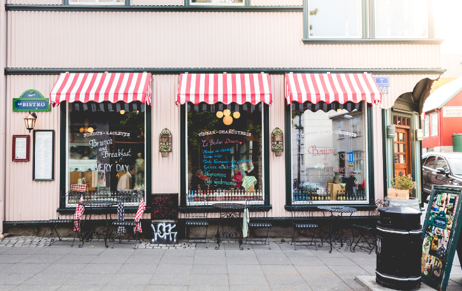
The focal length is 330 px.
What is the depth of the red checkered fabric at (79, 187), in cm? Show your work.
Edges: (70, 187), (86, 187)
Physical size ≈ 39.1 cm
Size in pixels = 86 - 70 = 16 px
Depth = focal length × physical size / size in pixels = 330 × 39.1 / 16 = 806.4 cm
